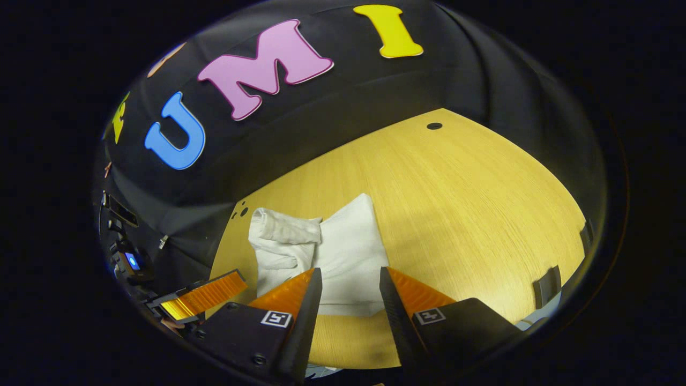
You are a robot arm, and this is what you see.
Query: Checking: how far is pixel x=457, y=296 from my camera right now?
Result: Depth: 17.1 centimetres.
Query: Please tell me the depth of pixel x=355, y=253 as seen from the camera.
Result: I'd estimate 28.9 centimetres.
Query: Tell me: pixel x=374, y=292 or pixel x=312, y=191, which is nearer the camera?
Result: Pixel x=374, y=292 is nearer.
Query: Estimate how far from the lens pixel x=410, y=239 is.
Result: I'd say 28.3 centimetres.
